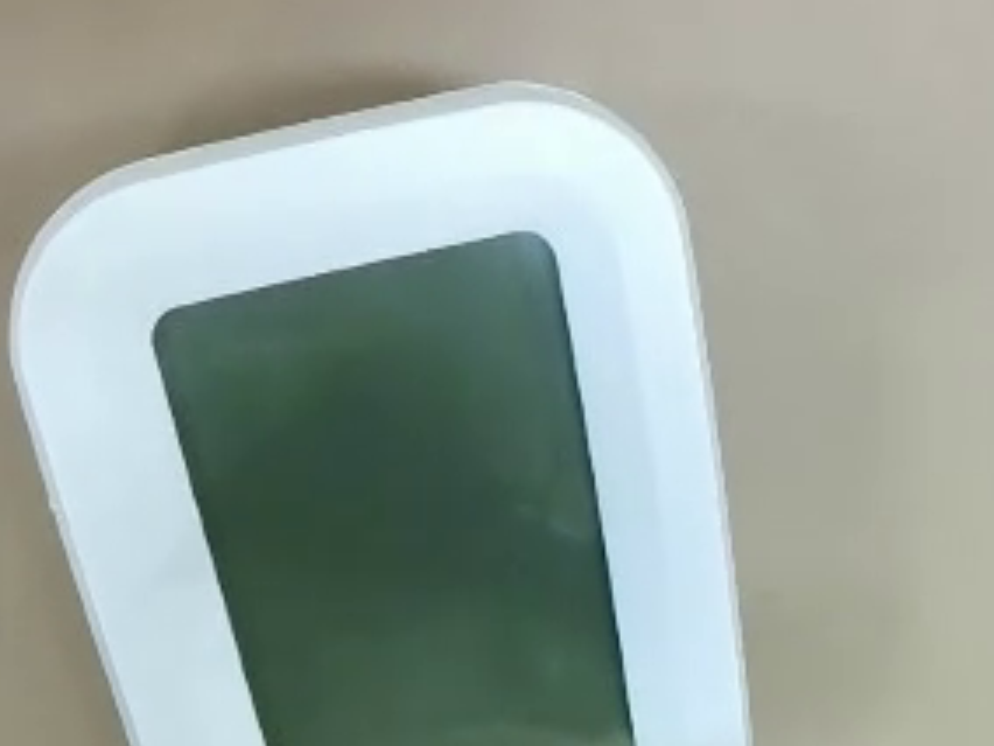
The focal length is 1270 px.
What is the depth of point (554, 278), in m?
0.12
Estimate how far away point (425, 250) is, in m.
0.12
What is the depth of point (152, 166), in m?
0.12
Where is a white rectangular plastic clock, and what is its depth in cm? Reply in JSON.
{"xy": [369, 404], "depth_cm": 12.4}
